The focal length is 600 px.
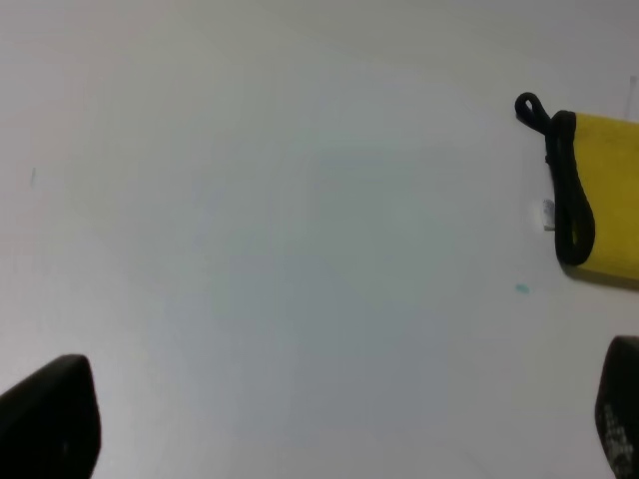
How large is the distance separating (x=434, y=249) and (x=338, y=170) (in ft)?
0.303

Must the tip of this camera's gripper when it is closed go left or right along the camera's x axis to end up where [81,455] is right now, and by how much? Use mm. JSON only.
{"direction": "left", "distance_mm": 38}

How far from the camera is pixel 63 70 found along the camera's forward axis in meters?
0.469

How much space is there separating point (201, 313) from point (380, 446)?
13.5cm

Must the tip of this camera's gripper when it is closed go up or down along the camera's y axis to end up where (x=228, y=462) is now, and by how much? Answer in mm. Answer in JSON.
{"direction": "down", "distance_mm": 92}

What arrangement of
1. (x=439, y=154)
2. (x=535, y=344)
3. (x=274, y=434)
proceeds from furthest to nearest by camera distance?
(x=439, y=154) > (x=535, y=344) > (x=274, y=434)

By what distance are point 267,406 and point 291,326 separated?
0.170 feet

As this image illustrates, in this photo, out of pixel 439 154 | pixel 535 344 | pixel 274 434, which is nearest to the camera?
pixel 274 434

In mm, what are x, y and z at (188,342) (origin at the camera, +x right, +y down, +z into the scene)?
(-83, 61, 370)

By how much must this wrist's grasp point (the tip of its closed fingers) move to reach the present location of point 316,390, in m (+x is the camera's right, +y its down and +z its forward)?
(-0.009, 0.058, 0.239)

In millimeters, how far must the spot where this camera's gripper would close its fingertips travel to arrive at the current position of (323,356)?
254

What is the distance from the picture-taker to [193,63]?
48.6 cm

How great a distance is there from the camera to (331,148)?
0.459 metres

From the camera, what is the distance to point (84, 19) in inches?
19.63

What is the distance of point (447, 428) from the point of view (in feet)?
1.181

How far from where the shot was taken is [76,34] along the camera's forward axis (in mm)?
489

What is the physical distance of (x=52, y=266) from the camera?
0.387 meters

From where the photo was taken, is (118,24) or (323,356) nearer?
(323,356)

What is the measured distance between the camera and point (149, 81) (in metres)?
0.473

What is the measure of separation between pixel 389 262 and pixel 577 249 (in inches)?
4.85

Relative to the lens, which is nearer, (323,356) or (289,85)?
(323,356)

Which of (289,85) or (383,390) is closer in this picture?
(383,390)

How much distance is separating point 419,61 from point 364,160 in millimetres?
120

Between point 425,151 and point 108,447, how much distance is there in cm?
40.0

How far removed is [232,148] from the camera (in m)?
0.448

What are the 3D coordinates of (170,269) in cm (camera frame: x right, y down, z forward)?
(-10.0, 1.7, 39.4)

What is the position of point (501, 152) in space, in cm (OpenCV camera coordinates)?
(13.8, -7.1, 47.4)
